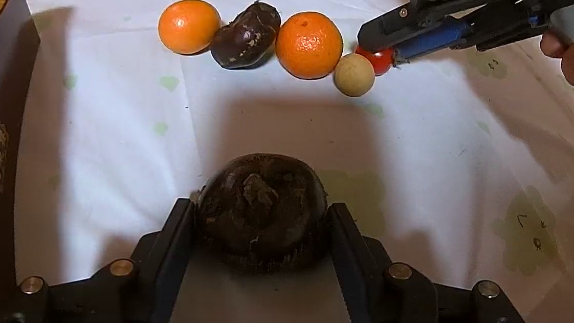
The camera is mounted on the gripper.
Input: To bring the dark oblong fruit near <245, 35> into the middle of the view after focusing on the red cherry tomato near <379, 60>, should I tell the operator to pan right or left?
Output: left
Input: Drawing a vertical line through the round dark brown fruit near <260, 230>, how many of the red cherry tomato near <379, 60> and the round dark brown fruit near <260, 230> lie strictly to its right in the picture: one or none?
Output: one
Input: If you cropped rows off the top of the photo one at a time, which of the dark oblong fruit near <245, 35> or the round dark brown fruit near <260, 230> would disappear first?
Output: the dark oblong fruit
